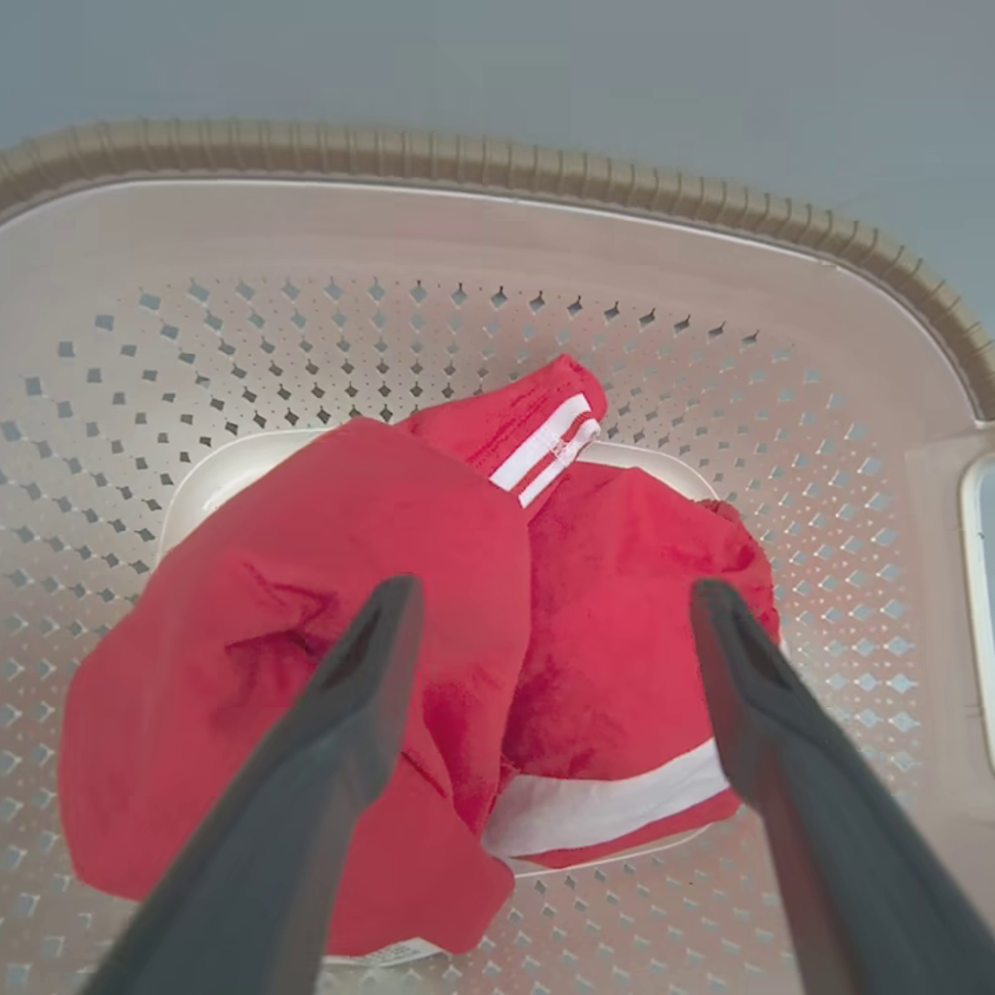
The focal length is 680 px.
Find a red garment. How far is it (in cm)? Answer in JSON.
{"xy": [617, 785], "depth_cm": 20.5}
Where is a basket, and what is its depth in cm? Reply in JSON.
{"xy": [162, 295], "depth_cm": 18.5}
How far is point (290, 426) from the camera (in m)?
0.247
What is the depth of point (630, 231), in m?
0.192
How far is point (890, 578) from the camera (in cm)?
20.0
